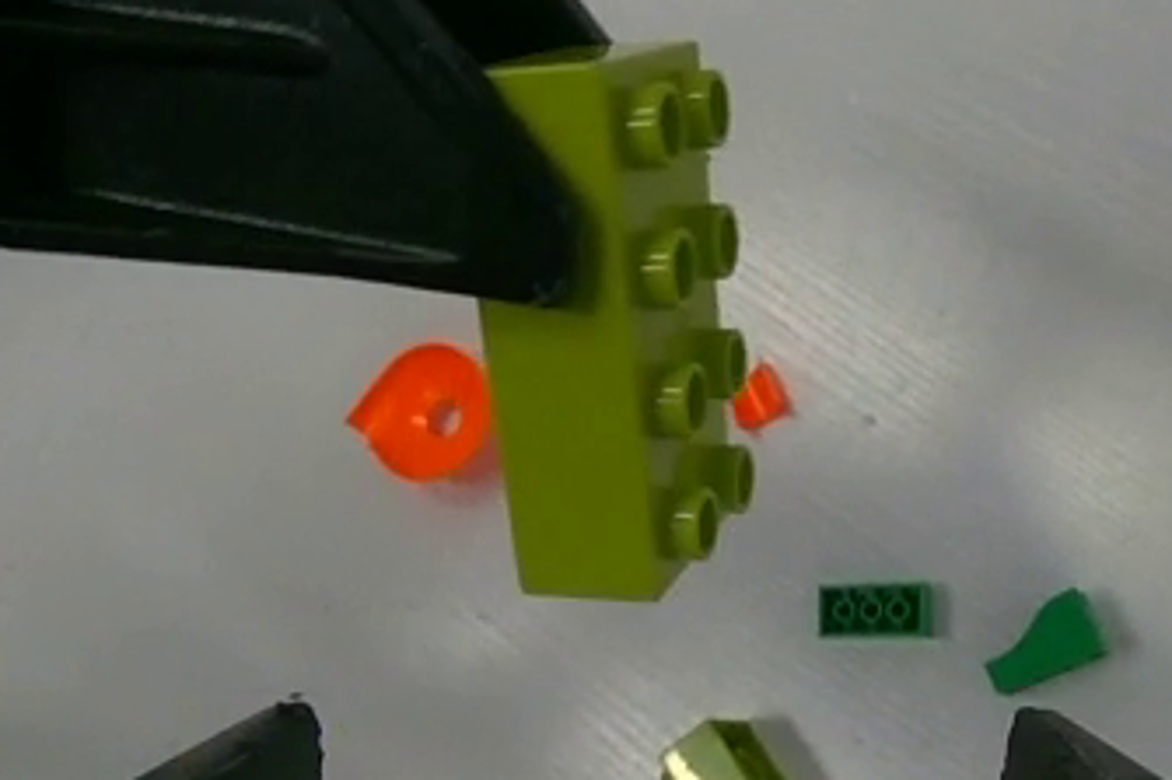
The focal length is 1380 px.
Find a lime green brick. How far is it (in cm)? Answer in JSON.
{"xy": [613, 383], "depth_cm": 15.8}
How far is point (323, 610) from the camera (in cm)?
48.6
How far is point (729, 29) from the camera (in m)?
0.45
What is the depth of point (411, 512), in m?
0.48
